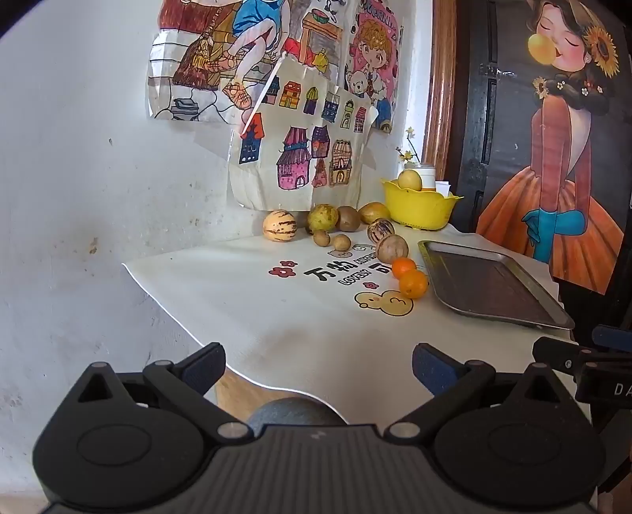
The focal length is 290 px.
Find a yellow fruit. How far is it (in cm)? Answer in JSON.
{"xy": [409, 179], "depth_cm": 61.7}
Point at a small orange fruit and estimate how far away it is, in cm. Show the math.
Position in the image: (413, 282)
Edges: (413, 269), (413, 298)
Size in pixels = 298 - 269 = 29 px
Physical size ≈ 3.3 cm
Distance from the camera = focal length × physical size / size in pixels = 290 × 3.3 / 29 = 33.0 cm
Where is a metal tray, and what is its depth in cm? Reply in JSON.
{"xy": [477, 282], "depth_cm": 40.1}
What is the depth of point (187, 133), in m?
0.322
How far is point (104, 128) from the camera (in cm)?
23.3
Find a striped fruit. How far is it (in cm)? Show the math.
Position in the image: (279, 223)
Edges: (262, 225), (296, 225)
Size in pixels = 296 - 262 = 34 px
Physical size ≈ 5.2 cm
Distance from the camera = focal length × physical size / size in pixels = 290 × 5.2 / 34 = 44.4 cm
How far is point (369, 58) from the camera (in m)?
0.546
